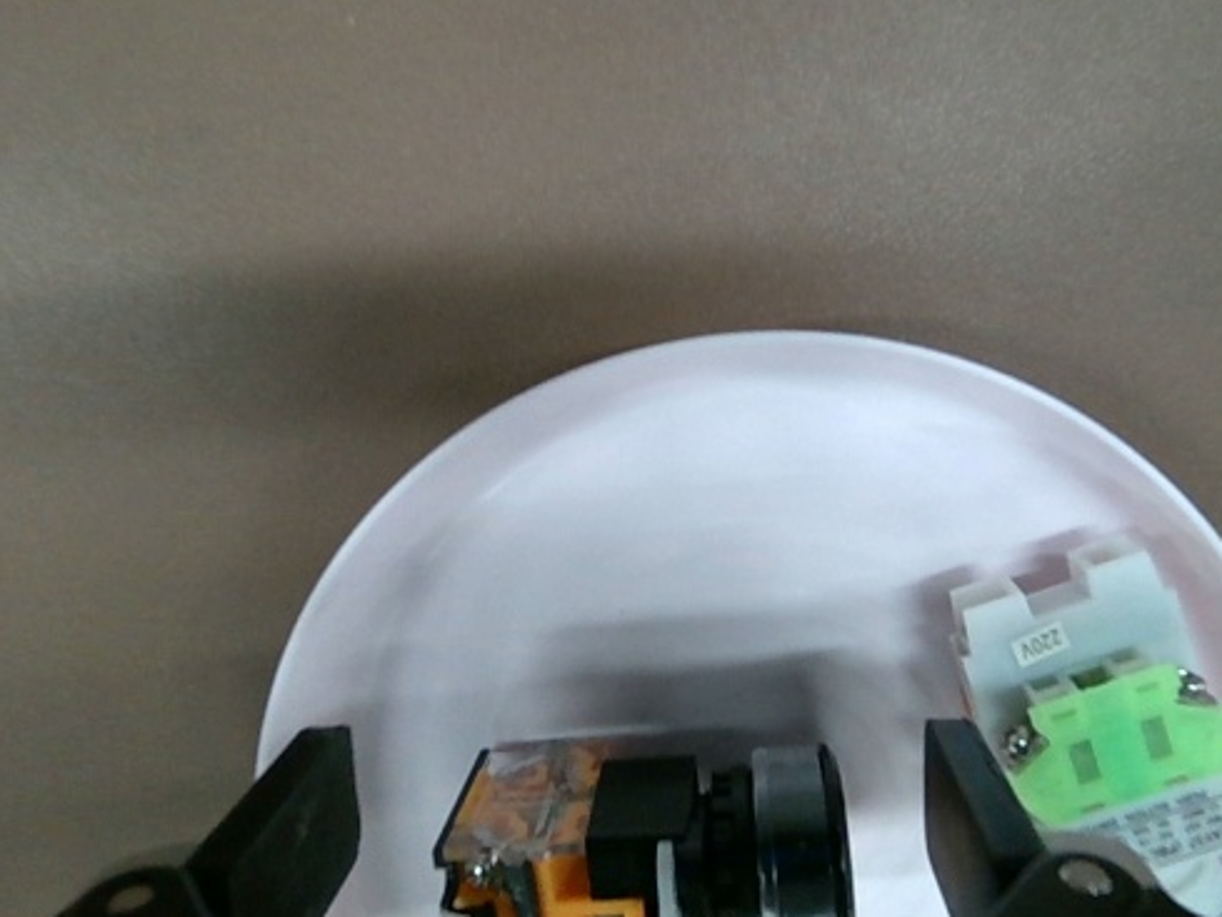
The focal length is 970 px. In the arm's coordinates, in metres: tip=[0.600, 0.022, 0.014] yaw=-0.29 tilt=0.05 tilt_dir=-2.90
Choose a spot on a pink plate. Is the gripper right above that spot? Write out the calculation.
Pink plate: at (723, 458)
Going straight down, the gripper lands at: (647, 695)
Gap right in the image ~ 0.014 m
Gap up in the image ~ 0.046 m
Image right, in the arm's axes = (cos(yaw), sin(yaw)) = (cos(-0.29), sin(-0.29)) = (0.958, -0.286)
Image up, in the arm's axes = (-sin(yaw), cos(yaw)) = (0.286, 0.958)
Move = gap right * image right + gap up * image up = 0.014 * (0.958, -0.286) + 0.046 * (0.286, 0.958) = (0.027, 0.040) m
Goal = tip + move = (0.600, 0.022) + (0.027, 0.040) = (0.627, 0.062) m
Length of the move = sqrt(0.027**2 + 0.040**2) = 0.048 m
Lined up (within 0.02 m)? 0.048 >= 0.02, so no
